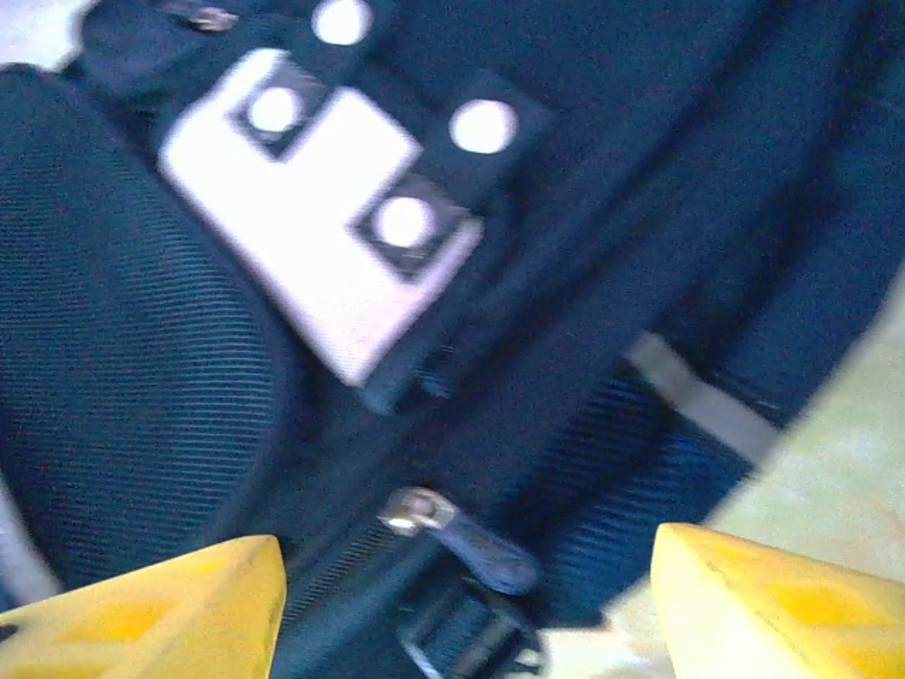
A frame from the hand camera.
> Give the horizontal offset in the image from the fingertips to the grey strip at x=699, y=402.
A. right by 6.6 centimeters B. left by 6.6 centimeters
A. right by 6.6 centimeters
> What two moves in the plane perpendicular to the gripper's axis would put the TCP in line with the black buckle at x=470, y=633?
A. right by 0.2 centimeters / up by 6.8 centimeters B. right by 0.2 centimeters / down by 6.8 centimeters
B. right by 0.2 centimeters / down by 6.8 centimeters
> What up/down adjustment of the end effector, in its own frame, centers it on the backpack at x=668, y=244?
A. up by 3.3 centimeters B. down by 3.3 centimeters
A. up by 3.3 centimeters
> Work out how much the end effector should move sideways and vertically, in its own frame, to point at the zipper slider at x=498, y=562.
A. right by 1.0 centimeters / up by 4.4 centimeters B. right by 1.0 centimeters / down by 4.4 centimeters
B. right by 1.0 centimeters / down by 4.4 centimeters
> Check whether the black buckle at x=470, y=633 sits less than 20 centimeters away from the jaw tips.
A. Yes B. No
A. Yes
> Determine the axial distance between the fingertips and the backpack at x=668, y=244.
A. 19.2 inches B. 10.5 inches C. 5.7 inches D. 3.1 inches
D. 3.1 inches
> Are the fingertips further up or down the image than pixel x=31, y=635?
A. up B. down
A. up
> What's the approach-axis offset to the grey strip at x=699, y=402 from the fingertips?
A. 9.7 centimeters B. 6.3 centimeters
B. 6.3 centimeters
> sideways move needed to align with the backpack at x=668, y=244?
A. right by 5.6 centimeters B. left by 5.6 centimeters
A. right by 5.6 centimeters
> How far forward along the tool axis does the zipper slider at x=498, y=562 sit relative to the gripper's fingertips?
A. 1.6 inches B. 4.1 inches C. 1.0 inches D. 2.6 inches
A. 1.6 inches
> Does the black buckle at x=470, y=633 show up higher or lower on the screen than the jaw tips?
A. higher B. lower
B. lower
